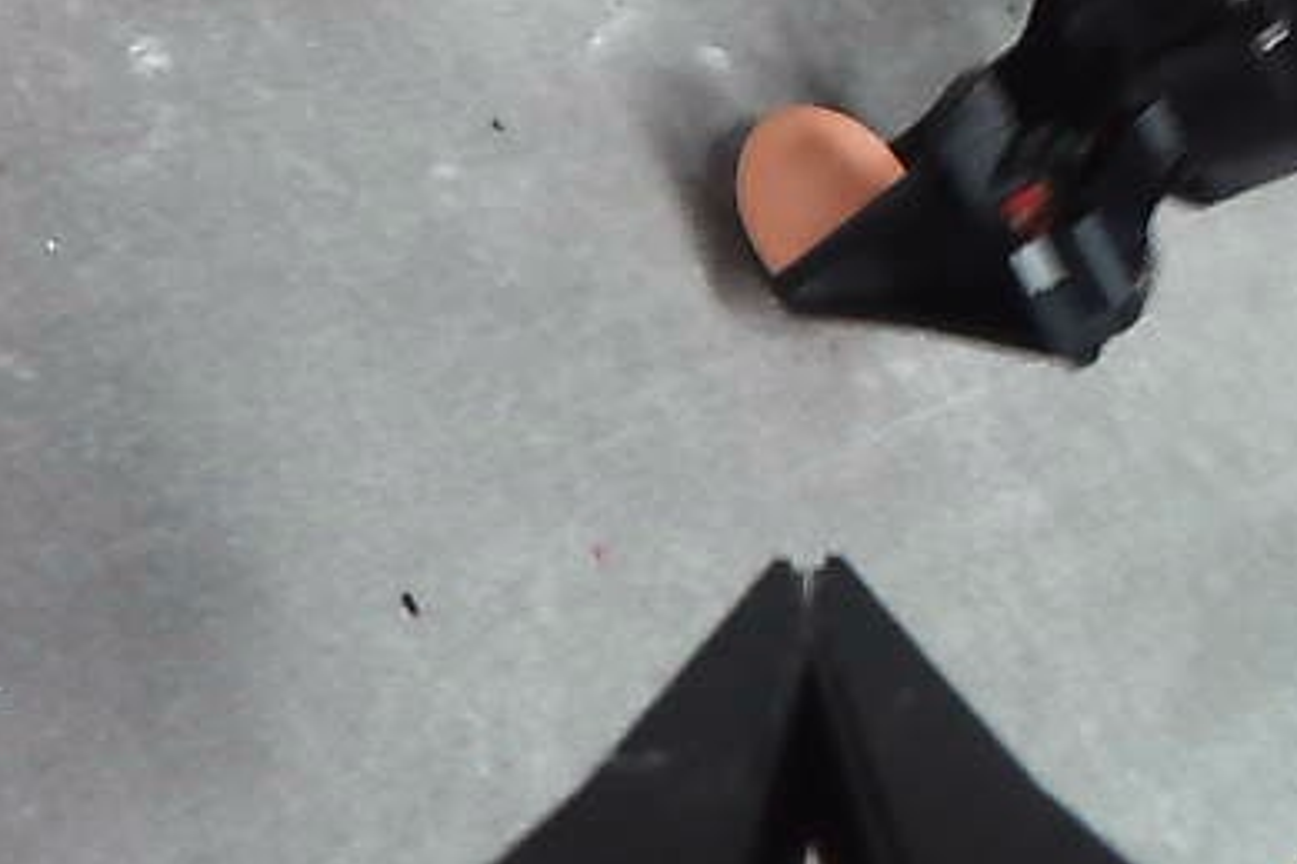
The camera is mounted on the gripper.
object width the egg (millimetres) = 40
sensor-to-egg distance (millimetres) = 375
